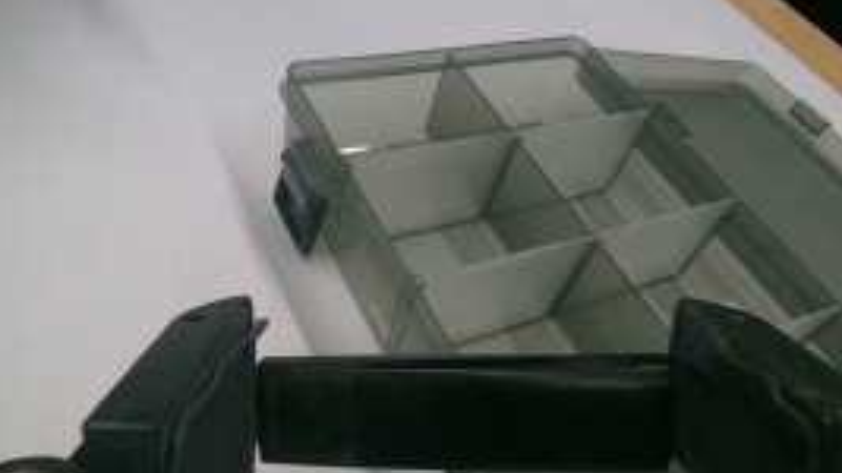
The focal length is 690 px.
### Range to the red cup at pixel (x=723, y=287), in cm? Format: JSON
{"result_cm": null}

### Would you mind estimating how wide the flat black bar at pixel (x=465, y=414) is, in cm? Format: JSON
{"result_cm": 1.4}

